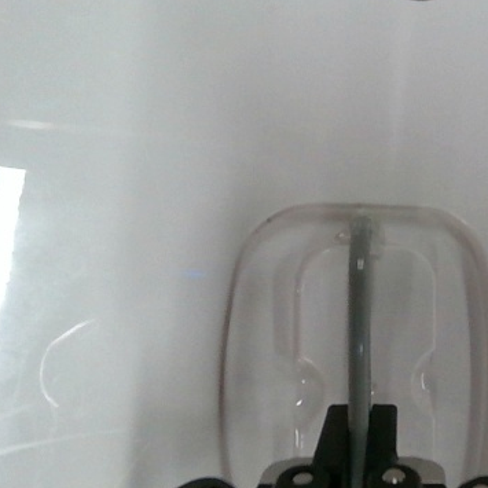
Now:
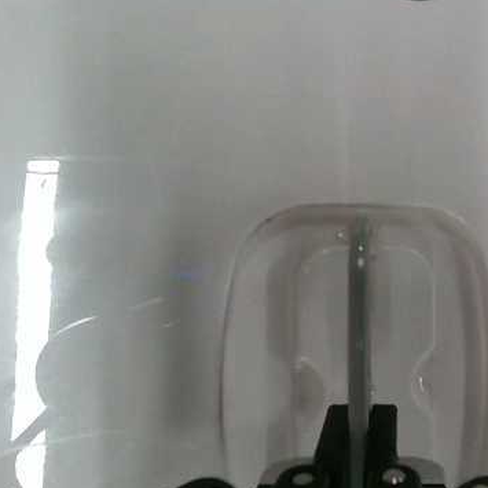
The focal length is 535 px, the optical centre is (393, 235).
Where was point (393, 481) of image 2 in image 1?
on the gripper
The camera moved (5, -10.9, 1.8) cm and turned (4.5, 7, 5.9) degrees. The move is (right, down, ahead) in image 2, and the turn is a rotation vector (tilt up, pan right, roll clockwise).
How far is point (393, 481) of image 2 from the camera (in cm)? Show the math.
Same point in image 1: it moves with the camera, so can't triangulate
Depth ≈ 11.5 cm
